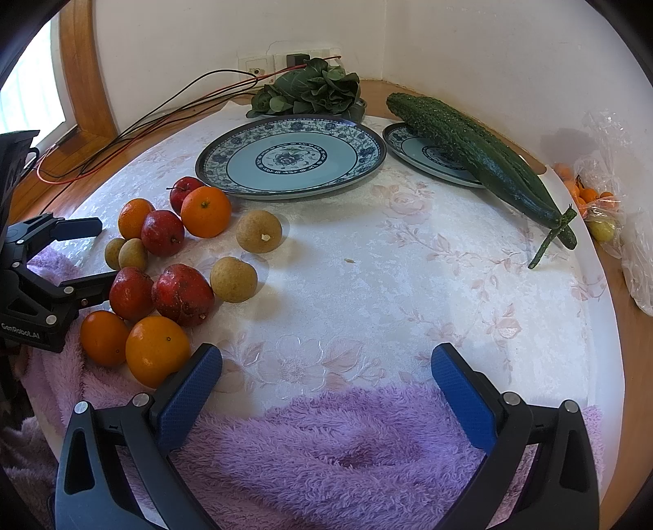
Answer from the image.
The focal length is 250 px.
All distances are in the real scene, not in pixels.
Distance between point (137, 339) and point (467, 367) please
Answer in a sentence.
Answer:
My estimate is 5.3 inches.
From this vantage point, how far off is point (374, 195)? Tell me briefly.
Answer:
Approximately 7.3 inches.
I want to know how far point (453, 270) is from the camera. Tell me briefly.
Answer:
Roughly 5.7 inches from the viewpoint.
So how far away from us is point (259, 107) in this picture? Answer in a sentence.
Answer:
I'd estimate 11.0 inches.
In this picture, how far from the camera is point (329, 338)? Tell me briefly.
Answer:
4.7 inches.
